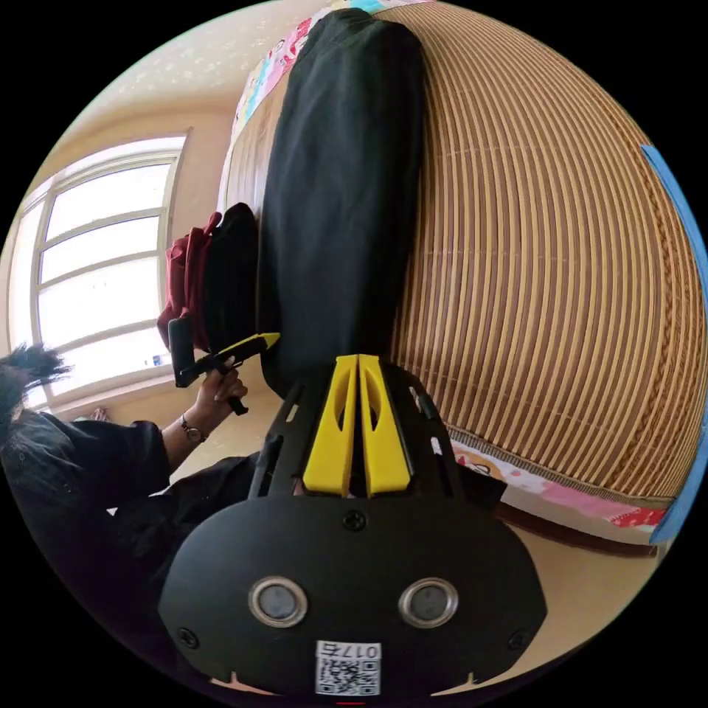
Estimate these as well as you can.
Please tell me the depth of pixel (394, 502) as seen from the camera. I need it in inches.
1.9
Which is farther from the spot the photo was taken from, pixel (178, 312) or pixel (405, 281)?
pixel (178, 312)
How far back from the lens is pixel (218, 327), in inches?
16.2
